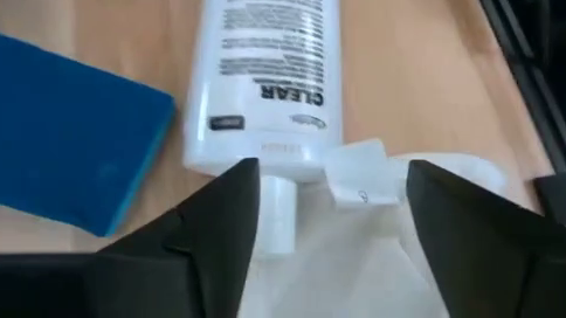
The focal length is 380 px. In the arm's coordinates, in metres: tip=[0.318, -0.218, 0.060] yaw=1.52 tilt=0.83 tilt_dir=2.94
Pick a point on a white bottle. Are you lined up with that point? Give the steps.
White bottle: pixel (263, 108)
Going straight down, the gripper lands at: (306, 218)
Gap right in the picture ≈ -0.021 m
Gap up in the picture ≈ 0.038 m
Picture right, in the arm's axes = (cos(yaw), sin(yaw)) = (cos(1.52), sin(1.52)) = (0.051, 0.999)
Picture up, in the arm's axes = (-sin(yaw), cos(yaw)) = (-0.999, 0.051)
Move = gap right * picture right + gap up * picture up = -0.021 * (0.051, 0.999) + 0.038 * (-0.999, 0.051) = (-0.039, -0.019) m
Goal = tip + move = (0.318, -0.218) + (-0.039, -0.019) = (0.279, -0.237) m
Distance to move = sqrt((-0.039)^2 + (-0.019)^2) = 0.043 m
Lined up (within 0.02 m)? 0.043 >= 0.02, so no
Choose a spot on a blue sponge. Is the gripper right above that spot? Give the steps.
Blue sponge: pixel (48, 129)
Going straight down, the gripper lands at: (306, 218)
Gap right in the picture ≈ -0.107 m
Gap up in the picture ≈ 0.030 m
Picture right, in the arm's axes = (cos(yaw), sin(yaw)) = (cos(1.52), sin(1.52)) = (0.051, 0.999)
Picture up, in the arm's axes = (-sin(yaw), cos(yaw)) = (-0.999, 0.051)
Move = gap right * picture right + gap up * picture up = -0.107 * (0.051, 0.999) + 0.030 * (-0.999, 0.051) = (-0.035, -0.105) m
Goal = tip + move = (0.318, -0.218) + (-0.035, -0.105) = (0.283, -0.323) m
Distance to move = sqrt((-0.035)^2 + (-0.105)^2) = 0.111 m
Lined up (within 0.02 m)? 0.111 >= 0.02, so no
